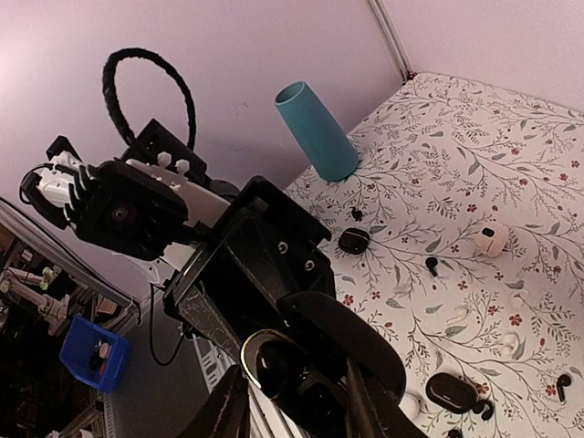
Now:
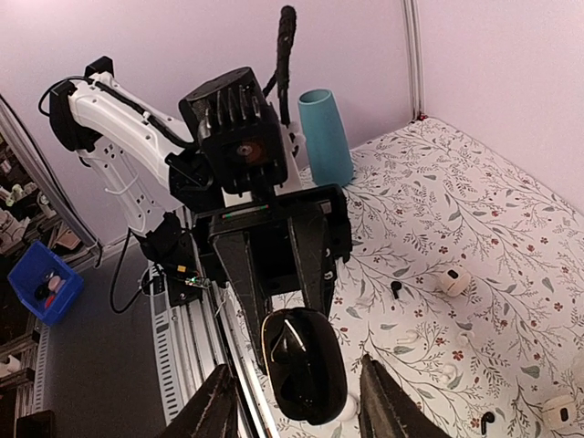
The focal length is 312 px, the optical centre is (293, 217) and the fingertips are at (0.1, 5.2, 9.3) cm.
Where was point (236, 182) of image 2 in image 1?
[144, 245]
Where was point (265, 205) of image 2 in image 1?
[204, 244]
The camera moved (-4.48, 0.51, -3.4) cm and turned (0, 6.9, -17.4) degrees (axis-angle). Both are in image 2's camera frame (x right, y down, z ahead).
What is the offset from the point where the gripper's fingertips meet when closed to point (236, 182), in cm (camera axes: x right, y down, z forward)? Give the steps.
Same point in image 1: (144, 245)
Lens distortion: noticeable, but triangulation still works here
Corrected for the turn = (144, 245) rotated by (0, -6.9, 17.4) degrees = (94, 192)
Shift in x = 94 - 236 = -142 px
Pixels from centre = 94 - 293 = -199 px
Depth = (focal length * move right - pixels from centre * move ahead) / shift = (312 * (-4.48) - (-199) * (-3.4)) / (-142) = (-1397.76 - 676.6) / (-142) = -2074.36 / (-142) = 14.6 cm
Right of the camera = (x - centre x) * depth / focal length = (236 - 293) * 14.6 / 312 = -2.7 cm
Down from the camera = (y - centre y) * depth / focal length = (182 - 217) * 14.6 / 312 = -1.6 cm
Offset = (right, down, depth) - fingertips = (-2.7, -1.6, 14.6) - (0.1, 5.2, 9.3) = (-2.8, -6.8, 5.3) cm
Would closing now pinch that exact spot? no
